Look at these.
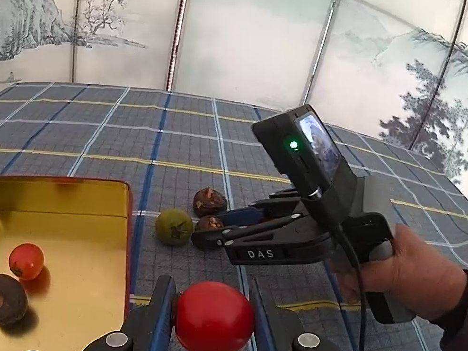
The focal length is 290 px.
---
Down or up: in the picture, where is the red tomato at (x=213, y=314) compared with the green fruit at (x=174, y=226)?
Down

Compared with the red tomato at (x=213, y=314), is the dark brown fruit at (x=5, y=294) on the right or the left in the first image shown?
Left

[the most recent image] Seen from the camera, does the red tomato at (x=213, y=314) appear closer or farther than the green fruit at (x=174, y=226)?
Closer

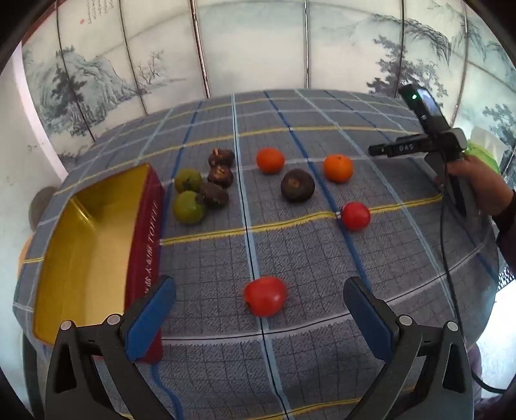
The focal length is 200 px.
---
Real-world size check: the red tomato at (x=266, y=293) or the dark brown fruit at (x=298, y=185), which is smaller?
The red tomato

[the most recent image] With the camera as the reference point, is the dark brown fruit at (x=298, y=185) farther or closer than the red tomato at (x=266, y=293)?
Farther

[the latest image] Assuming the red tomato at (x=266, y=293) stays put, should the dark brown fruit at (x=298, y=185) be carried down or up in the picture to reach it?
Down

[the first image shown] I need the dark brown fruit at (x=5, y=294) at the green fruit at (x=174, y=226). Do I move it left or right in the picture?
Right

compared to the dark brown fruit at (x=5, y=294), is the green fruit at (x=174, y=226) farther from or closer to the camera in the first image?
Farther

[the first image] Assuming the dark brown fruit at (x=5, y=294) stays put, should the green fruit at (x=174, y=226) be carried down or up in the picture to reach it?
Down

